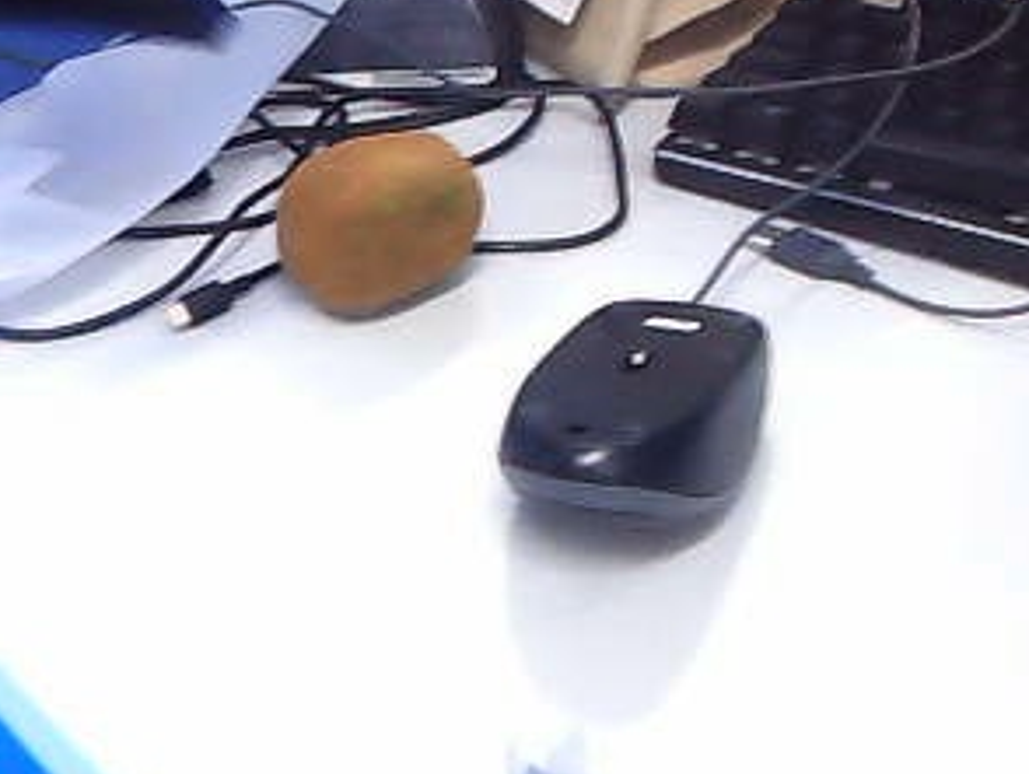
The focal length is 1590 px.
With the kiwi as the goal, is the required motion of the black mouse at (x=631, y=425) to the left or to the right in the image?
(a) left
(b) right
a
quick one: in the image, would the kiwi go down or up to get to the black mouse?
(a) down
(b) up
a
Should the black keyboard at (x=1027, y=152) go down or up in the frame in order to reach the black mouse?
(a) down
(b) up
a
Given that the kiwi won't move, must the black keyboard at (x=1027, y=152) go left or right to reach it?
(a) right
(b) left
b
